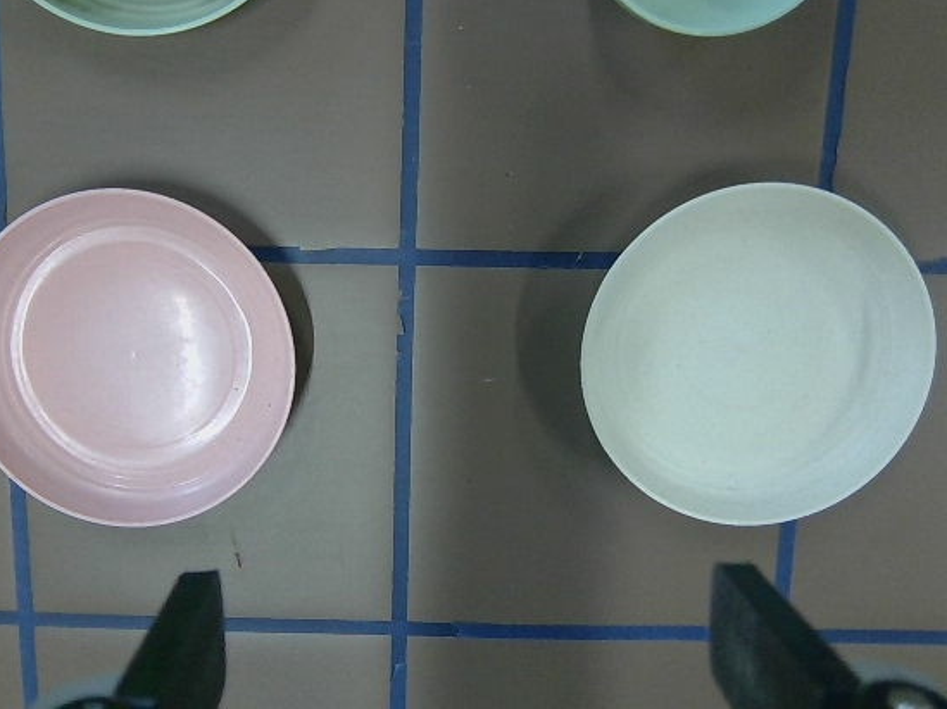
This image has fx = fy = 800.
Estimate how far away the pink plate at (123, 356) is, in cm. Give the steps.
True size ≈ 20.4 cm
Opposite edges: (123, 190), (123, 527)
Apparent size = 527 - 190 = 337 px
Distance from the camera = focal length × true size / apparent size = 800 × 20.4 / 337 = 48.4 cm
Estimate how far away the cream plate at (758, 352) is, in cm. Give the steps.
True size ≈ 20.0 cm
Opposite edges: (758, 183), (758, 525)
Apparent size = 525 - 183 = 342 px
Distance from the camera = focal length × true size / apparent size = 800 × 20.0 / 342 = 46.8 cm
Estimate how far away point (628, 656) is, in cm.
51.6
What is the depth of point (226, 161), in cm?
47.1
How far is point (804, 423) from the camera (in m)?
0.482
